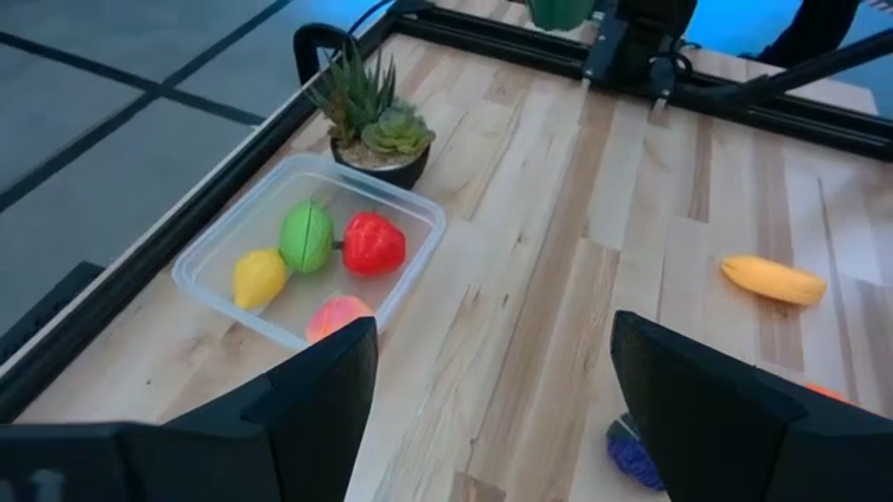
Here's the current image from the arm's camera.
For the log: distance between the black frame rail at column 844, row 130 and the potted plant at column 380, row 133, in centimeters?
Answer: 62.4
depth of the black frame rail at column 844, row 130
I need it in centimeters.
Answer: 60.4
For a two-finger grasp, how wide is the red fruit at column 373, row 255, in centimeters?
Answer: 5.3
Give the depth of the lemon at column 258, row 274 relative to the camera. I need it in centimeters.
Answer: 37.9
